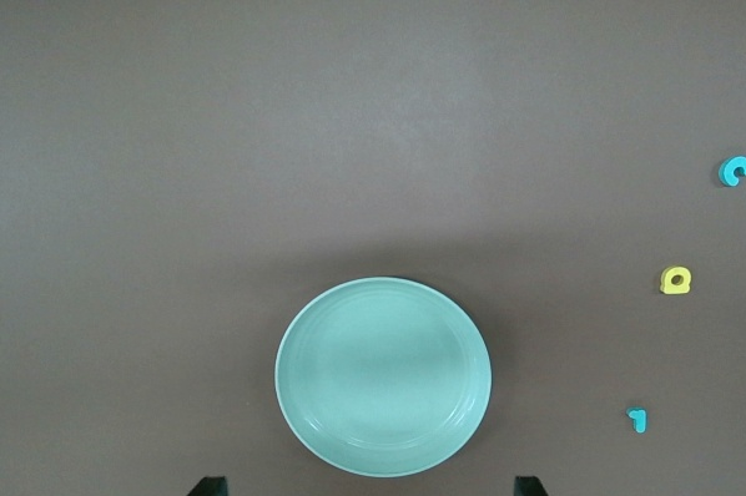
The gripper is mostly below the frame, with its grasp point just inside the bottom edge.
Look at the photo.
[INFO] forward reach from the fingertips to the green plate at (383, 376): 0.298 meters.
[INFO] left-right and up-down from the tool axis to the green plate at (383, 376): Left by 0.009 meters; down by 0.033 meters.
